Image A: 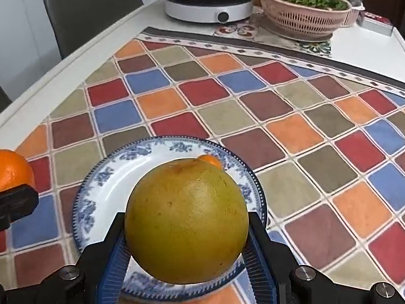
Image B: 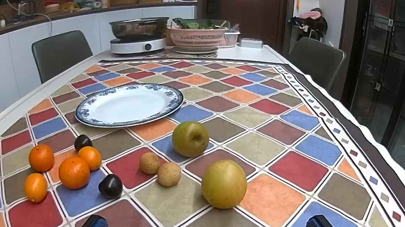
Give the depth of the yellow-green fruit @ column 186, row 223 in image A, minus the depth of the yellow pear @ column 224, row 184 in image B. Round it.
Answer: -0.14 meters
